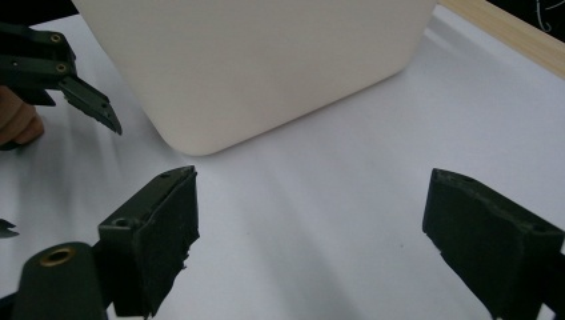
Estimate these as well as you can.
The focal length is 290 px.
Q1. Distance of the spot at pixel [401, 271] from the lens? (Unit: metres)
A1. 0.187 metres

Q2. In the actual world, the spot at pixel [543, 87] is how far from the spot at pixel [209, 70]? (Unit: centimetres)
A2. 30.7 centimetres

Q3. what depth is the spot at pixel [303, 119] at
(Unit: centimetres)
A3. 25.9 centimetres

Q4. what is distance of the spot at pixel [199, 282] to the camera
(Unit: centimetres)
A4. 18.8 centimetres

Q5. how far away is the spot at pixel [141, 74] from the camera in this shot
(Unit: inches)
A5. 6.3 inches

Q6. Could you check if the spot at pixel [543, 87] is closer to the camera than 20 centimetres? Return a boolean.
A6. False

